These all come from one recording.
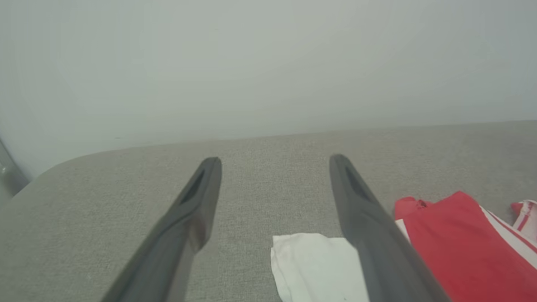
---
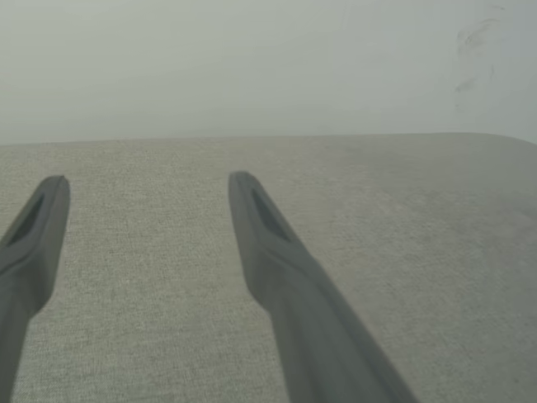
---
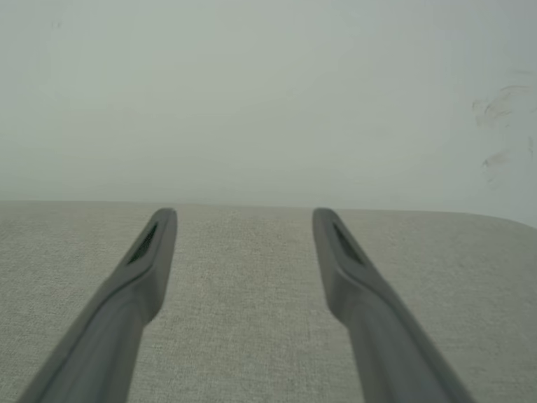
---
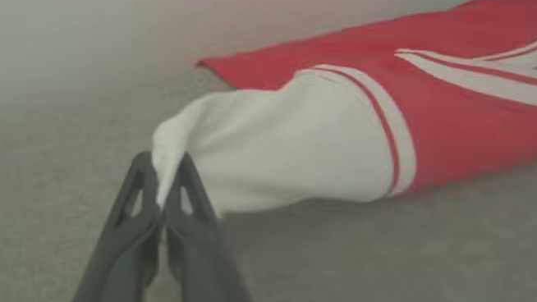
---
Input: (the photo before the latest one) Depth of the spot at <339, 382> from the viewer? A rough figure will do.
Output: About 233 mm.
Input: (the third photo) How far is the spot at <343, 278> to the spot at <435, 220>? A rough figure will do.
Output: About 421 mm.
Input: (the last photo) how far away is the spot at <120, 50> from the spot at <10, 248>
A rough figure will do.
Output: About 226 mm.
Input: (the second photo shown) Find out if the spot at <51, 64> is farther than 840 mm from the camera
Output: No.
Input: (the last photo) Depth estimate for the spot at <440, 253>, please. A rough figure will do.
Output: About 205 mm.
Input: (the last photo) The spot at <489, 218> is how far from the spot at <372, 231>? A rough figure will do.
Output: About 58 mm.
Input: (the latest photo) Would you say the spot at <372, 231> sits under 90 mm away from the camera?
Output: No.
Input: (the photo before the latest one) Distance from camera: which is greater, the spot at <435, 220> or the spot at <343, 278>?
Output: The spot at <435, 220>.
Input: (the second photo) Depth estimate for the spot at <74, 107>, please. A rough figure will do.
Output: About 561 mm.
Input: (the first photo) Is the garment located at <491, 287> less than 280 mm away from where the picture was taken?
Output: Yes.
